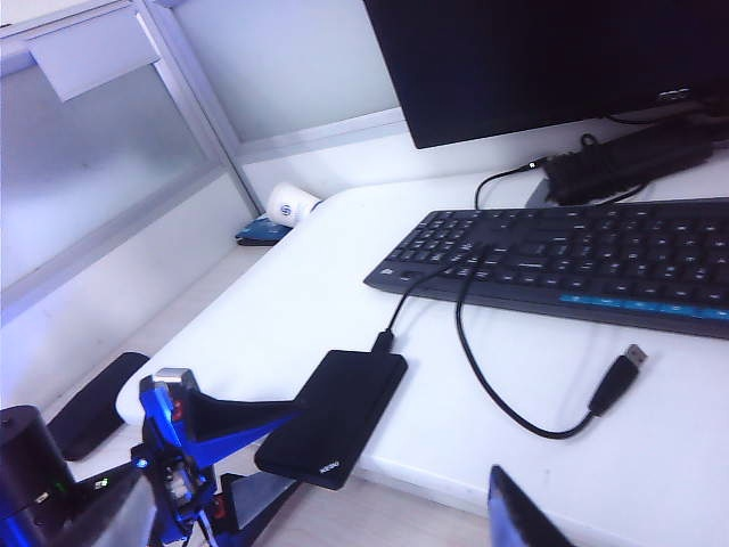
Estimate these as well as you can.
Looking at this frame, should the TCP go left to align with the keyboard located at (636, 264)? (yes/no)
No.
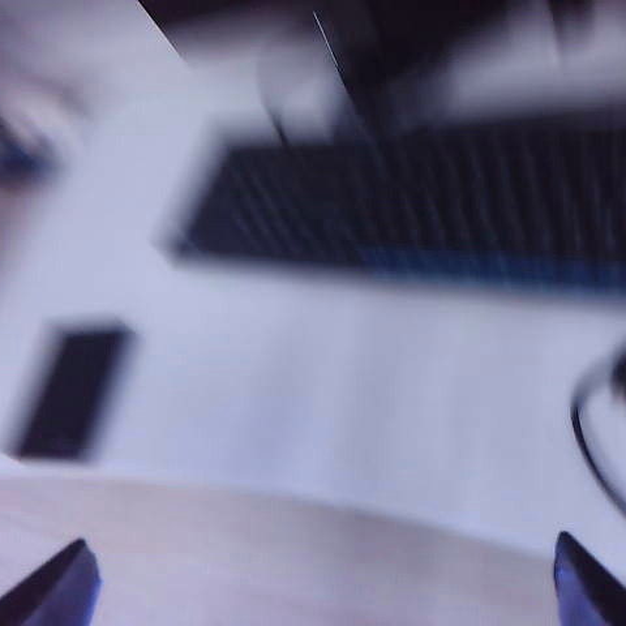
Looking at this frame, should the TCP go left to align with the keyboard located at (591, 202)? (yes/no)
No.
